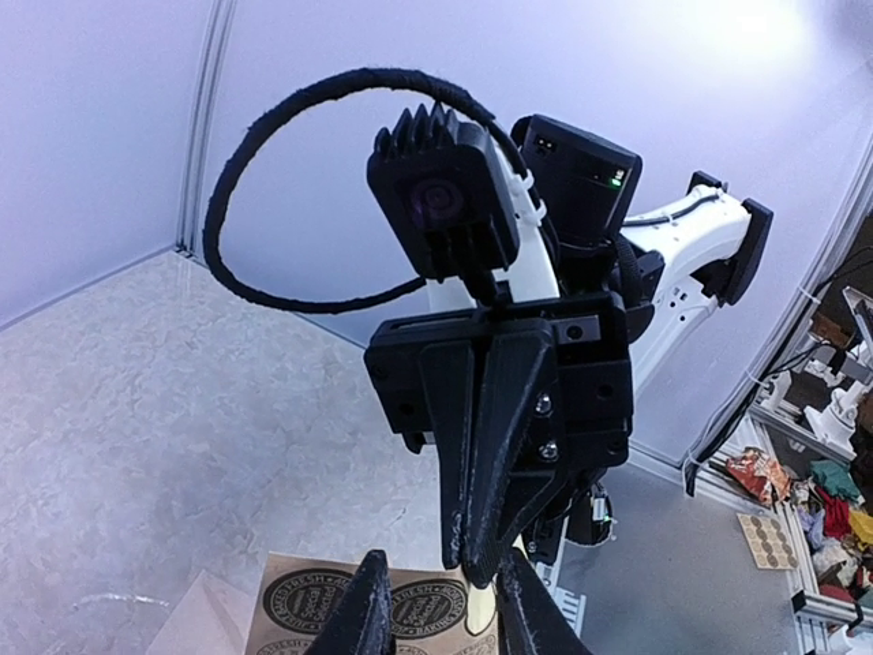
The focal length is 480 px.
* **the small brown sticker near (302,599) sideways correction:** 3.9 cm left
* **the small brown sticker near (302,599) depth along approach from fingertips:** 0.8 cm
